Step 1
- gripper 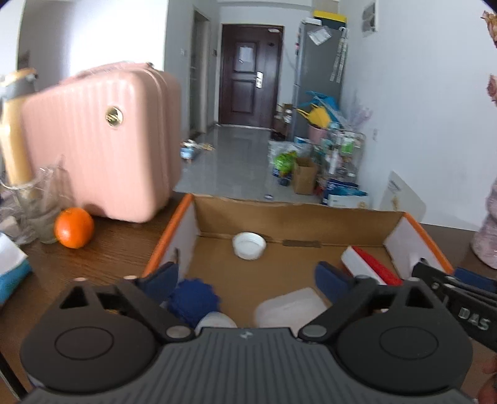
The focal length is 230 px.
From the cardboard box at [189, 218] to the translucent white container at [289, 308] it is 16.6cm.
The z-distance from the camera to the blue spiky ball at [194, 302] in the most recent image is 20.4cm.
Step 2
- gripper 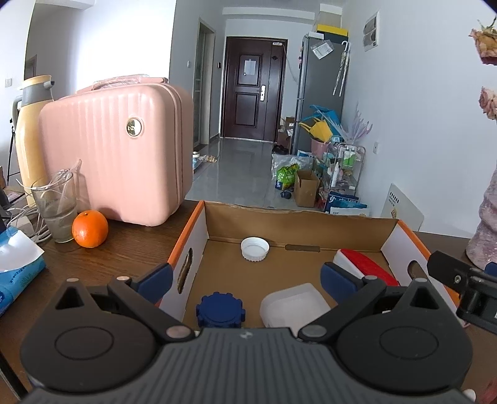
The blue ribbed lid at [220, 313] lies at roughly 22.4cm from the camera.
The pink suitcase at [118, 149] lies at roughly 30.2cm from the camera.
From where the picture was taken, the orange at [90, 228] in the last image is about 29.4cm away.
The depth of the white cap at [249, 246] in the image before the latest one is 30.4cm.
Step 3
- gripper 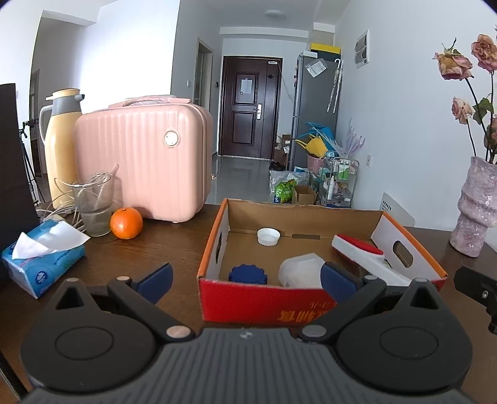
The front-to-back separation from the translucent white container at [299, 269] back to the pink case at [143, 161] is 11.2cm.
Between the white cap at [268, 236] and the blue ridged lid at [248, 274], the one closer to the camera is the blue ridged lid.
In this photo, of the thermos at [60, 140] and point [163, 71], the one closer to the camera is the thermos at [60, 140].
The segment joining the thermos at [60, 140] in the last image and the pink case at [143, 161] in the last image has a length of 26.5cm.
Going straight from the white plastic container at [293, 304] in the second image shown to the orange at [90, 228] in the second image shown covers 30.3cm.
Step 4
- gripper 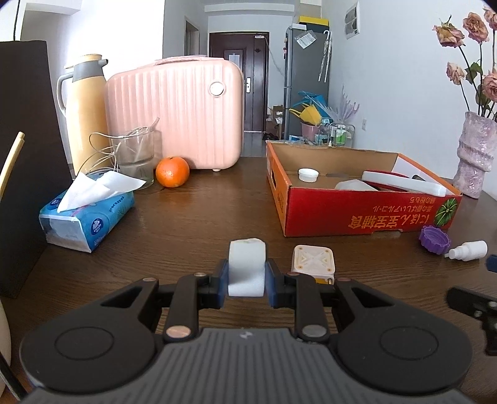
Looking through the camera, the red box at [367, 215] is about 27.7cm away.
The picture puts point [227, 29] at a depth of 353.9cm.
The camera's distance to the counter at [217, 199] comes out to 38.3cm.
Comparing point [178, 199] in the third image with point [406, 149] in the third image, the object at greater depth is point [406, 149] in the third image.
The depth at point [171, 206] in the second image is 36.4cm.
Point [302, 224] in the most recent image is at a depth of 28.3cm.
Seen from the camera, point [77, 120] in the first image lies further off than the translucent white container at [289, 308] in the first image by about 5.6cm.
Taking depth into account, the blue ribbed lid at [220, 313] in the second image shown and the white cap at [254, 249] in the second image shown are 12.8cm apart.
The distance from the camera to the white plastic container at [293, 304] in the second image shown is 21.1cm.
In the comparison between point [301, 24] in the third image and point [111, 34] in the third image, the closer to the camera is point [111, 34] in the third image.
